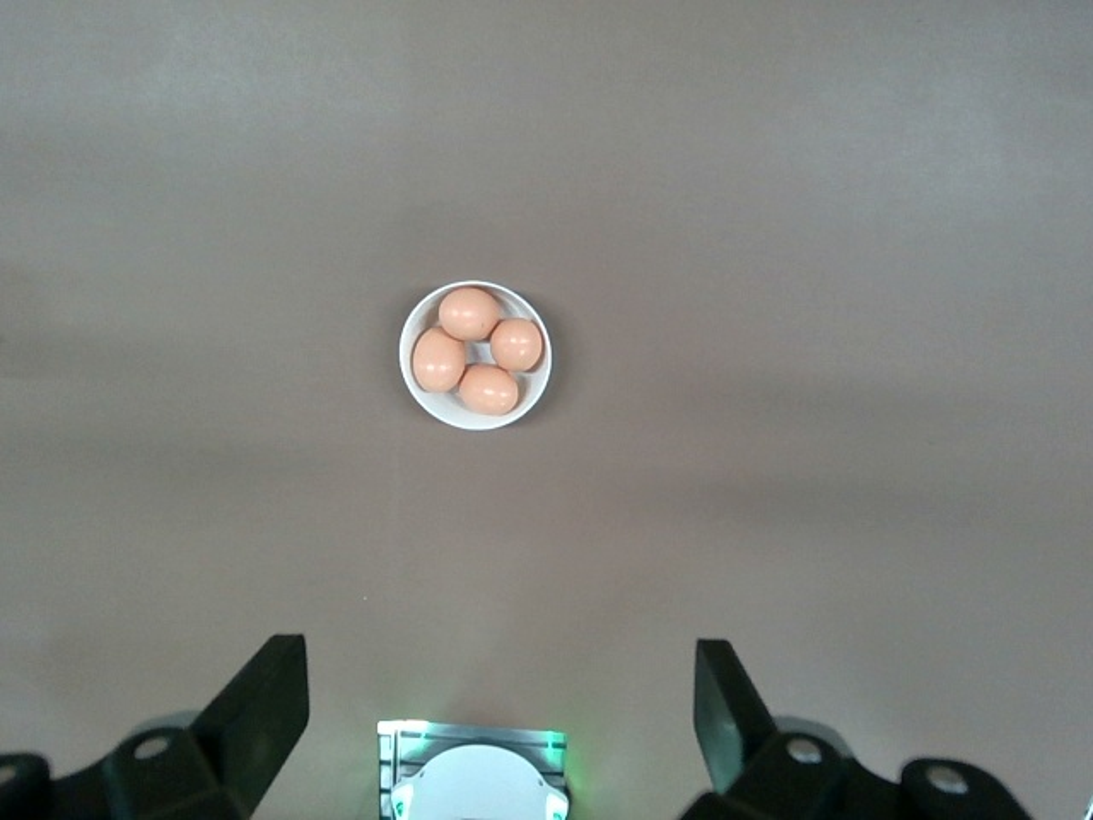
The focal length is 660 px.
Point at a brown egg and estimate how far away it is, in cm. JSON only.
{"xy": [487, 388], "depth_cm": 52.7}
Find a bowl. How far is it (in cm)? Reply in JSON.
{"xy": [441, 405], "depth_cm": 54.0}
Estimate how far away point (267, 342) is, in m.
0.565
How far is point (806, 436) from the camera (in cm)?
58.9
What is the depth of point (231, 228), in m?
0.537
